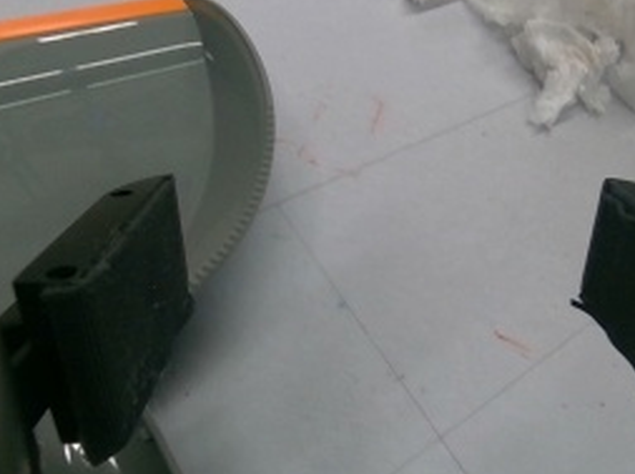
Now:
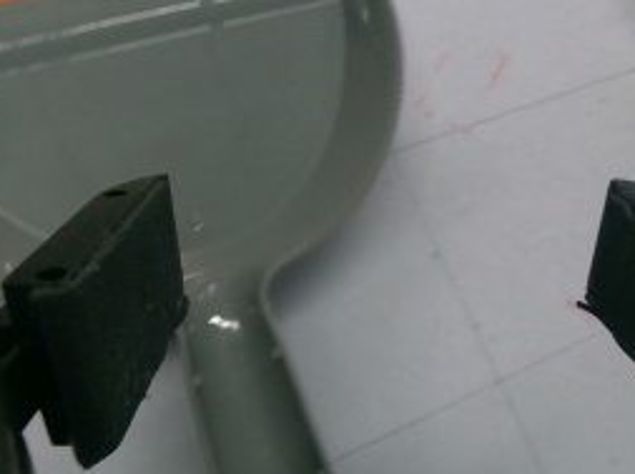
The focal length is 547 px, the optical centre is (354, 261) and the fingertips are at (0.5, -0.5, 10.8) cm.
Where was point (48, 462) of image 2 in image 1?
out of view
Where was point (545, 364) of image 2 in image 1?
[488, 408]
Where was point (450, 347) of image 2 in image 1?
[376, 407]
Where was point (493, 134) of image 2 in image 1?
[383, 174]
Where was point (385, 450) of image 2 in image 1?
out of view
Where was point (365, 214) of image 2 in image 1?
[254, 270]
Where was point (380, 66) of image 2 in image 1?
[252, 116]
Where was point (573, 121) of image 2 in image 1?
[461, 155]
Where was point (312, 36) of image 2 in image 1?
[177, 95]
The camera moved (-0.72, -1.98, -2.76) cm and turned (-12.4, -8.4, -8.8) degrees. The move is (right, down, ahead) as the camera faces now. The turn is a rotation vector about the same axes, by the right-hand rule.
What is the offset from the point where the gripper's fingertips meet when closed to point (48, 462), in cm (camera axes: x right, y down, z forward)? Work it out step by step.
Match in image 1: out of view, so can't triangulate
Estimated depth ≈ 16.2 cm
Right of the camera = (x − centre x) × depth ÷ focal length = (48 − 354) × 16.2 ÷ 547 = -9.1 cm
Down from the camera = (y − centre y) × depth ÷ focal length = (462 − 261) × 16.2 ÷ 547 = 6.0 cm
Offset = (right, down, depth) − fingertips = (-9.1, 6.0, 16.2) − (0.5, -0.5, 10.8) = (-9.6, 6.5, 5.4) cm
Between the fingers? no
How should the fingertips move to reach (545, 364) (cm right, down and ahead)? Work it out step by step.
Match in image 1: (488, 408)
Lens distortion: small
Without the rotation = (488, 408) rotated by (12.4, 8.4, 8.8) degrees = (554, 315)
Parallax in y = 315 − 364 = -49 px
Pixels from centre = 315 − 261 = 54 px
Depth = (focal length × move down − pixels from centre × move ahead) ÷ parallax = (547 × (-1.98) − 54 × (-2.76)) ÷ (-49) = (-1083.06 − (-149.04)) ÷ (-49) = -934.02 ÷ (-49) = 19.1 cm
Right of the camera = (x − centre x) × depth ÷ focal length = (545 − 354) × 19.1 ÷ 547 = 6.7 cm
Down from the camera = (y − centre y) × depth ÷ focal length = (364 − 261) × 19.1 ÷ 547 = 3.6 cm
Offset = (right, down, depth) − fingertips = (6.7, 3.6, 19.1) − (0.5, -0.5, 10.8) = (6.2, 4.1, 8.3) cm
Between the fingers? no
